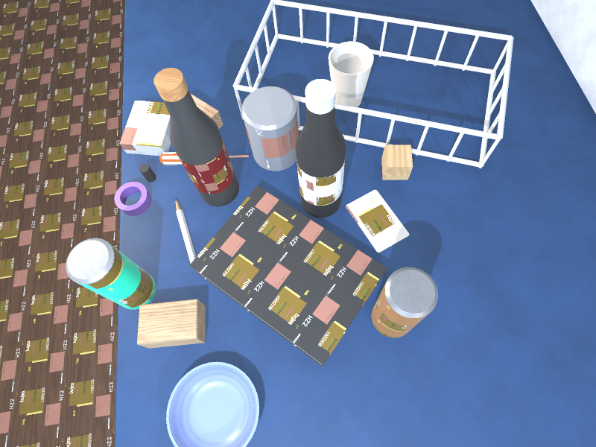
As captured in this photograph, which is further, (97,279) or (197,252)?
(197,252)

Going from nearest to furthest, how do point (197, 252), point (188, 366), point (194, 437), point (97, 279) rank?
point (97, 279), point (194, 437), point (188, 366), point (197, 252)

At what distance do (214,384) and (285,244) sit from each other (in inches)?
7.73

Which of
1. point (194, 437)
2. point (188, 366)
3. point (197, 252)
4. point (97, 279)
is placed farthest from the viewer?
point (197, 252)

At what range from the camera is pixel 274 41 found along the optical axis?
738mm

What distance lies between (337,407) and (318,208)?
25.5 cm

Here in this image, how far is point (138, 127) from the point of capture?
651 millimetres

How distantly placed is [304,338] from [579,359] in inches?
13.28

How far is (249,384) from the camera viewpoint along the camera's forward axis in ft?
1.612

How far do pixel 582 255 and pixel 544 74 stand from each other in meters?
0.320

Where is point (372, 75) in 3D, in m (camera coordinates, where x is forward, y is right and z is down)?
(0.705, 0.128, -0.253)

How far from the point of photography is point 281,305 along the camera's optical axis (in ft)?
1.721

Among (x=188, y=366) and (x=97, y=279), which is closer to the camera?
(x=97, y=279)

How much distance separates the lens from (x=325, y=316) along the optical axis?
0.516 meters

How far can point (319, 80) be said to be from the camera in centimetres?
40.8

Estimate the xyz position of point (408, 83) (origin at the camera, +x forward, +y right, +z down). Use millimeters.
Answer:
(694, 186, -236)

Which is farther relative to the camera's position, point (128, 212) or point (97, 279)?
point (128, 212)

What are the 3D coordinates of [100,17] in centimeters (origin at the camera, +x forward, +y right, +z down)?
(217.8, -104.0, -108.7)

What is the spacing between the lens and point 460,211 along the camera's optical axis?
1.948 feet

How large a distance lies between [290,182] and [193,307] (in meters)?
0.234

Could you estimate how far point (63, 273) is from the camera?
159.9cm

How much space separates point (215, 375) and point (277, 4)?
1.906 feet

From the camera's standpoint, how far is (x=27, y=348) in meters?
1.488
